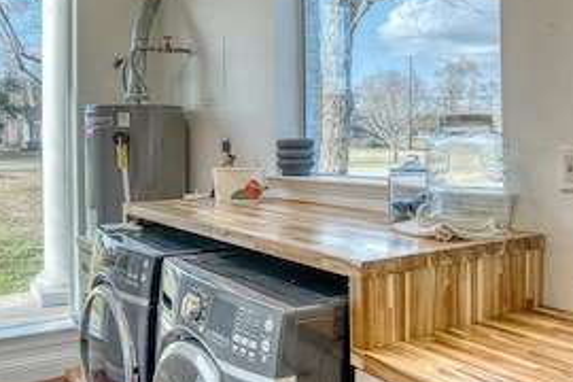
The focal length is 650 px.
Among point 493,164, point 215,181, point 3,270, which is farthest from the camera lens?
point 3,270

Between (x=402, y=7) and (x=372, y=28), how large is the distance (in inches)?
6.9

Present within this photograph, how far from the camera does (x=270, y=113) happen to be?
2.87 m

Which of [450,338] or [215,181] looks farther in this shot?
[215,181]

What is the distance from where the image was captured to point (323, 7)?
280 cm

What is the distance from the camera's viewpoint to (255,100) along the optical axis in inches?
117

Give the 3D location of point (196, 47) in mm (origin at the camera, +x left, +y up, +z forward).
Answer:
(489, 775, 3438)

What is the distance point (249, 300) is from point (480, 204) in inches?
30.0

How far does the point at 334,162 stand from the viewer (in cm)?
278

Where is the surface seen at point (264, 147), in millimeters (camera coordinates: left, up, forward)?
(105, 203, 2944)

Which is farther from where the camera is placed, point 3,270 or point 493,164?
point 3,270

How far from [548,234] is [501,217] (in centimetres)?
13

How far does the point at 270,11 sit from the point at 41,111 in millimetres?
1650

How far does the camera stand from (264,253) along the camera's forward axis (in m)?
1.90

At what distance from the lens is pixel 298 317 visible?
1399mm

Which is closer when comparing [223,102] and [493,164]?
[493,164]

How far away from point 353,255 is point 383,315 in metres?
0.14

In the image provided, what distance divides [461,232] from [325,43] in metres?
1.36

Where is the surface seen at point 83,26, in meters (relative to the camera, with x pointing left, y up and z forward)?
(1.15, 0.94, 3.59)

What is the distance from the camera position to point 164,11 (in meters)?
3.76

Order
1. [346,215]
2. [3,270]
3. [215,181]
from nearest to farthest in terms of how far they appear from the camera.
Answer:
[346,215] → [215,181] → [3,270]

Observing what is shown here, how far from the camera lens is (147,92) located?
3664 mm

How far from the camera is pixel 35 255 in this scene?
3776 millimetres
